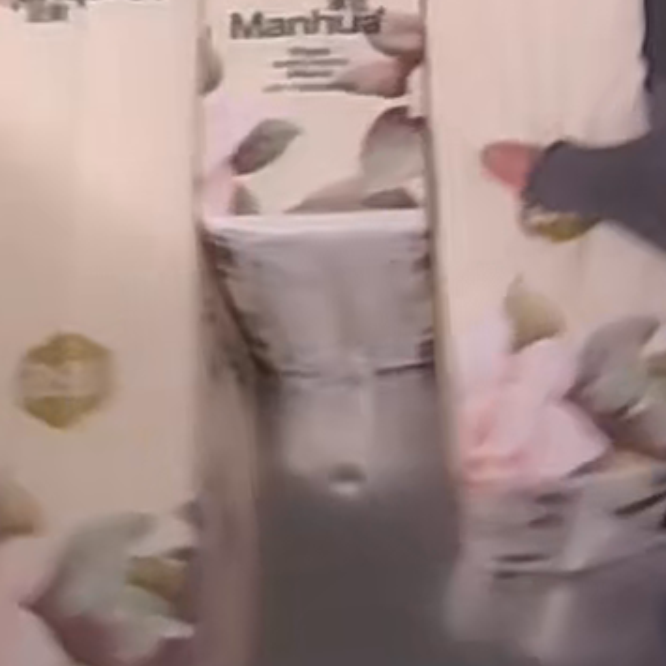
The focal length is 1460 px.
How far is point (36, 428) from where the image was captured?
508 millimetres

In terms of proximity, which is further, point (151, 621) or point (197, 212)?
point (197, 212)

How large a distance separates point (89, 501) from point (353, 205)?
5.44 inches

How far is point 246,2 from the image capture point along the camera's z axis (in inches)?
22.06

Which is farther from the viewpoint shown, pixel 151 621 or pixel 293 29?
pixel 293 29

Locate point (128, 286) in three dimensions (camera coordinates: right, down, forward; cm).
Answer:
(-7.2, -1.7, 52.4)

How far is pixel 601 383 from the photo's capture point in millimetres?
509

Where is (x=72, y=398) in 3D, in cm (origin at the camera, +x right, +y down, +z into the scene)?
(-8.8, 2.2, 51.0)

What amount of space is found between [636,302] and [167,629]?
0.193m

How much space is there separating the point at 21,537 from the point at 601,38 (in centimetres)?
27.7

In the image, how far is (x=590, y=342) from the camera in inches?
20.01

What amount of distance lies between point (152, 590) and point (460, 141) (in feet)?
0.634

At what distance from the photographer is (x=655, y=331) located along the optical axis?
0.508 meters

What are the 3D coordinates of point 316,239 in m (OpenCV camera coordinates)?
(-0.006, -0.034, 0.532)

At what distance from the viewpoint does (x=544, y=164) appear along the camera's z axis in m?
0.522

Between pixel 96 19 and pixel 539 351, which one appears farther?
pixel 96 19

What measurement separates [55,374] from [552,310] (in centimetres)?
17.3

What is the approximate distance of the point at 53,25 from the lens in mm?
562

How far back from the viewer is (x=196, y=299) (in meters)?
0.521

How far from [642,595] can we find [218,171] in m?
0.329

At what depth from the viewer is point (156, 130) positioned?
1.782 ft
